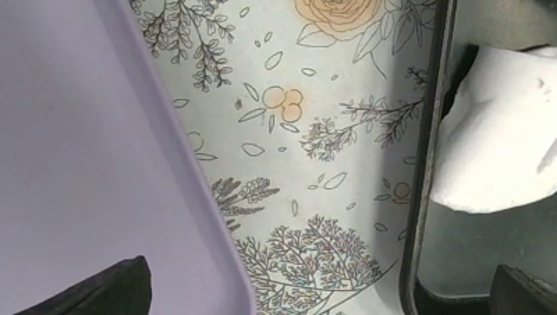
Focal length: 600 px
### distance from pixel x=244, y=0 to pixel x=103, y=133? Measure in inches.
2.9

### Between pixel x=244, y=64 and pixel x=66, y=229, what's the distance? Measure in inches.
3.7

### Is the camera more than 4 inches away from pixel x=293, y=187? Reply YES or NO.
YES

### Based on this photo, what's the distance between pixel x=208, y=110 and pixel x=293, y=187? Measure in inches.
1.9

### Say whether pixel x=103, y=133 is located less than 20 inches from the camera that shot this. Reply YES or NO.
YES

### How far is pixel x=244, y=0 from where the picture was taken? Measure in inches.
9.2

